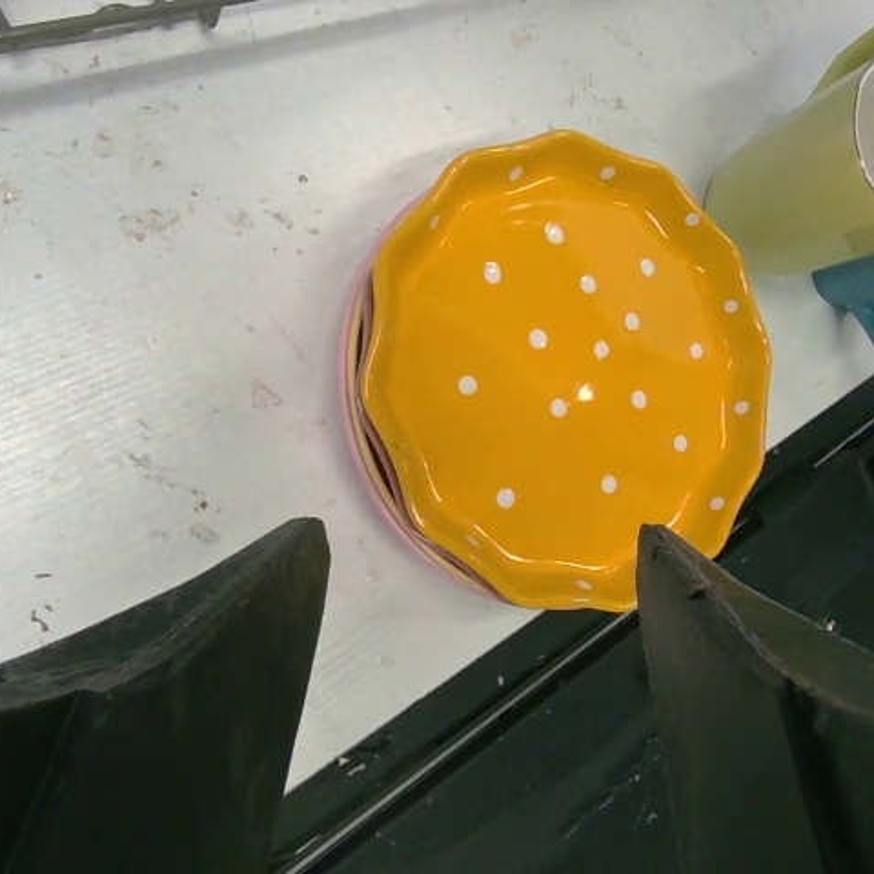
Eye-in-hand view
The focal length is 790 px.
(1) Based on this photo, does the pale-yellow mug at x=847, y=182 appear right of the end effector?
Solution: Yes.
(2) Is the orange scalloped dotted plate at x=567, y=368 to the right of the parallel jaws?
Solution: Yes.
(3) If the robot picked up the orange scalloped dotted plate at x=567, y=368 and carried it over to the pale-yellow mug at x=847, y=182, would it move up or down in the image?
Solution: Up.
